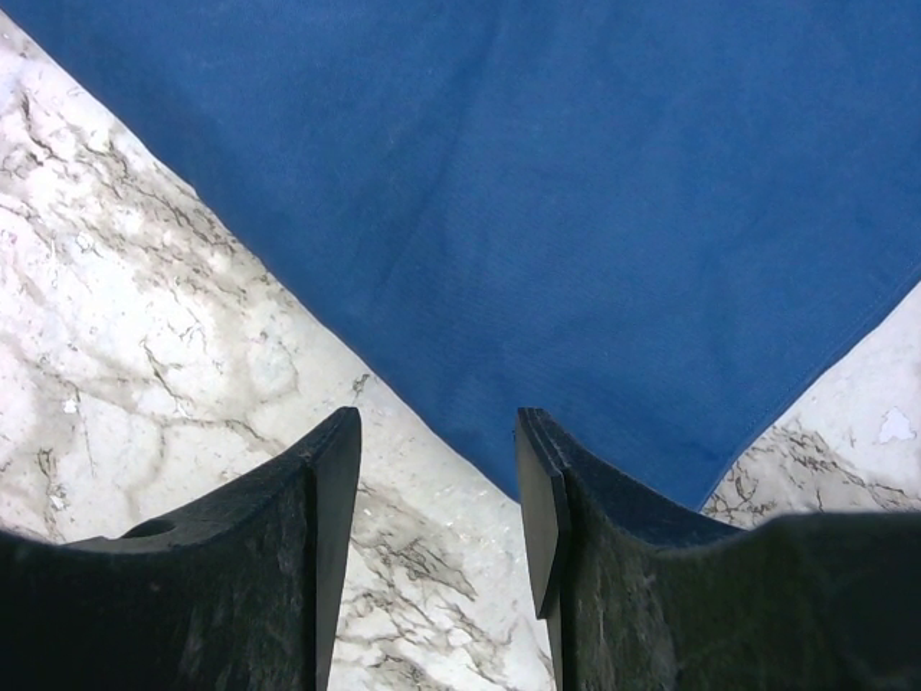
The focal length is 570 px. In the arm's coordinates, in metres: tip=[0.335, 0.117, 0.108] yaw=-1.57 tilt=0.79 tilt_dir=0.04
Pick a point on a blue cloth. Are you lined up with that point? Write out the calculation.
Blue cloth: pixel (625, 216)
Where the gripper would land if it went straight down: (449, 376)
Error right in the image ~ 0.067 m
Error up in the image ~ 0.062 m
Image right, in the arm's axes = (cos(yaw), sin(yaw)) = (cos(-1.57), sin(-1.57)) = (0.001, -1.000)
Image up, in the arm's axes = (-sin(yaw), cos(yaw)) = (1.000, 0.001)
Move = error right * image right + error up * image up = 0.067 * (0.001, -1.000) + 0.062 * (1.000, 0.001) = (0.062, -0.067) m
Goal = tip + move = (0.335, 0.117) + (0.062, -0.067) = (0.397, 0.050) m
Length of the move = sqrt(0.062**2 + (-0.067)**2) = 0.091 m
Lined up (within 0.02 m)? 0.091 >= 0.02, so no
